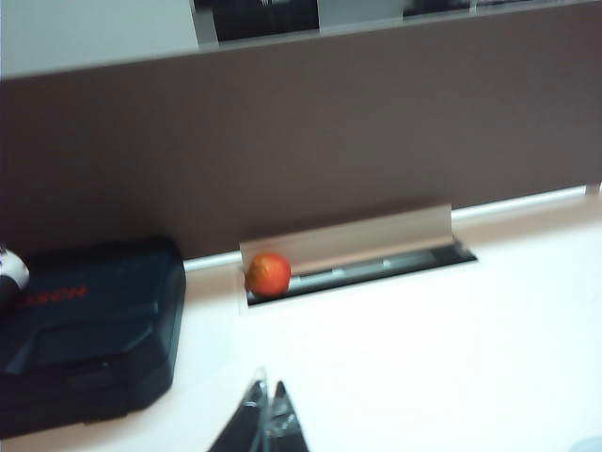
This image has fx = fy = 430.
[INFO] the orange-red ball_width: 2.8 in
[INFO] the dark blue box z-depth: 19.2 in
[INFO] measured depth of the orange-red ball: 25.4 in
[INFO] the orange-red ball at (268, 273) to the dark blue box at (86, 330) dist: 9.9 in
